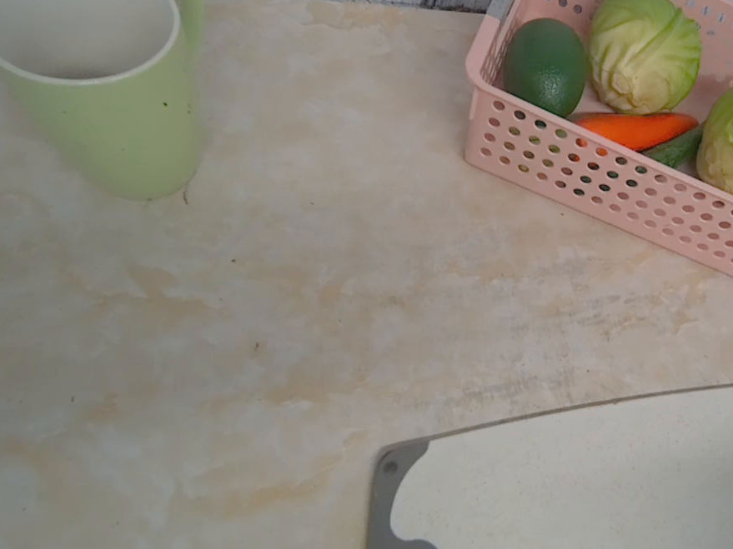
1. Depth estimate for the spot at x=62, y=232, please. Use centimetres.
37.1 centimetres
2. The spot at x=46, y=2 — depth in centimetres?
32.9 centimetres
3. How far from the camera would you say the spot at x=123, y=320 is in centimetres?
35.1 centimetres
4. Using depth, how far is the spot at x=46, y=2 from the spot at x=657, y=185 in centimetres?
34.7 centimetres
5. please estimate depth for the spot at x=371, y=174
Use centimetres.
39.9 centimetres
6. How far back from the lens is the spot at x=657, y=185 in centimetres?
33.5 centimetres
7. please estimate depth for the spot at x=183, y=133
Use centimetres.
35.0 centimetres
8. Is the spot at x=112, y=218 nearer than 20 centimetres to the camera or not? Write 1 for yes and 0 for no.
0
